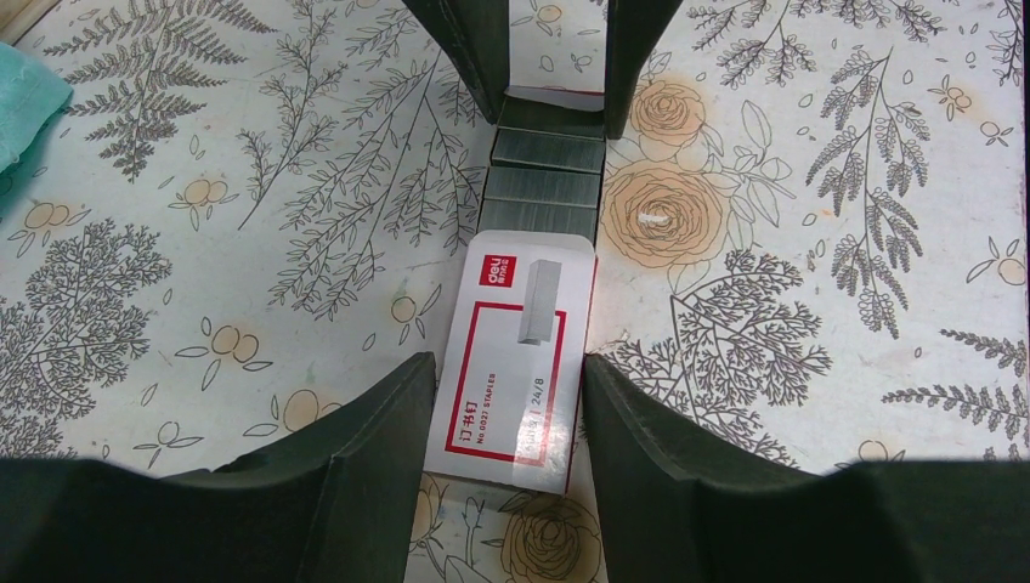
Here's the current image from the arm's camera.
More than 2 cm wide: is that true of the white-and-red box @ x=502, y=428? Reply YES or NO.
YES.
Could you tell me how long the white-and-red box @ x=502, y=428 is in the real world?
About 7.1 cm.
